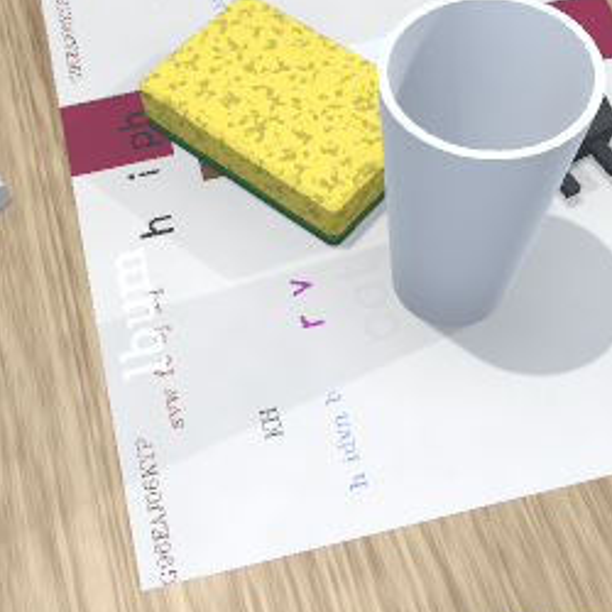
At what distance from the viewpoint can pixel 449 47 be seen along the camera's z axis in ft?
1.022

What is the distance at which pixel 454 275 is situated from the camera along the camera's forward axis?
1.073 ft

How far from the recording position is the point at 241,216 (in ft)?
1.298

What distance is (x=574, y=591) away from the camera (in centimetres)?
30.9

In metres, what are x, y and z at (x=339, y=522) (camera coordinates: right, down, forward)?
(0.012, 0.077, 0.324)

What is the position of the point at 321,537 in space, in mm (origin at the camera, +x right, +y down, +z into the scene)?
(6, 82, 321)

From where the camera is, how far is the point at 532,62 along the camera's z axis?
31.0 centimetres

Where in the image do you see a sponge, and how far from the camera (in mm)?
[275,116], 389 mm

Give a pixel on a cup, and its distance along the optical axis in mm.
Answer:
[485, 101], 330 mm

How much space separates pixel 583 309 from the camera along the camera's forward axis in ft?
1.202

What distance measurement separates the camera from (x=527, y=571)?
313mm

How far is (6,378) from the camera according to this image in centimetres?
35.9
